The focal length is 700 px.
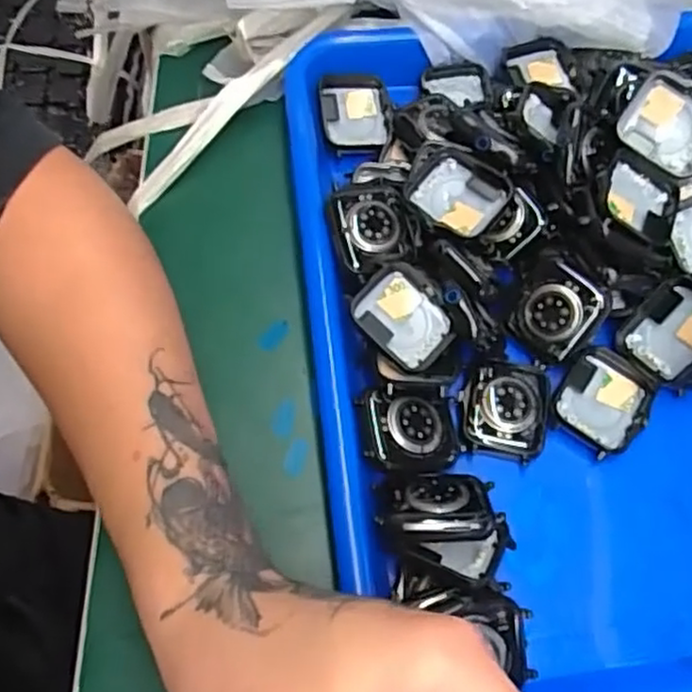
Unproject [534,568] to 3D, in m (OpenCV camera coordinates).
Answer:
(0.078, 0.092, 0.289)

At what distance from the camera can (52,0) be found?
1.078m

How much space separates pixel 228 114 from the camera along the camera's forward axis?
0.356m

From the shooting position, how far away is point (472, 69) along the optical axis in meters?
0.370

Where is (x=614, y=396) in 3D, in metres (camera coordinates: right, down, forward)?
(0.121, 0.023, 0.315)

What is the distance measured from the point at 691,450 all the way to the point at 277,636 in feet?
0.705

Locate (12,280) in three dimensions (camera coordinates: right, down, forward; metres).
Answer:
(-0.132, -0.026, 0.276)

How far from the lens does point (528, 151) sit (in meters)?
0.319

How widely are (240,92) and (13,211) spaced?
13.2cm

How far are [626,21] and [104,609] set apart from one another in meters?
0.358

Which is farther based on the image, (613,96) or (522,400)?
(613,96)

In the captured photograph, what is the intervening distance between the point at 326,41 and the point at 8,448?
0.740 metres

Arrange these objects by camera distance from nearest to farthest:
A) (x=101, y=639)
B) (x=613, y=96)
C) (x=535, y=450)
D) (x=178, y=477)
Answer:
(x=178, y=477), (x=101, y=639), (x=535, y=450), (x=613, y=96)

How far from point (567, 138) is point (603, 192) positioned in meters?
0.032

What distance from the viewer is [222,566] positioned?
204mm

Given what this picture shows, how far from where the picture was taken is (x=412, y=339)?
0.304 meters

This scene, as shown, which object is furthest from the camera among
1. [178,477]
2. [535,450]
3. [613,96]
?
[613,96]

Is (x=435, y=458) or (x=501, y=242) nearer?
(x=435, y=458)

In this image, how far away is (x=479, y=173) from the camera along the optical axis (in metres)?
0.324

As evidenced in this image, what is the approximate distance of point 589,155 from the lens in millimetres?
318

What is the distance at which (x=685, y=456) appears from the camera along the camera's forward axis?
0.307m

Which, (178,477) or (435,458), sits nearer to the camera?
(178,477)

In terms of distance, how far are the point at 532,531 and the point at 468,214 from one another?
0.142 m
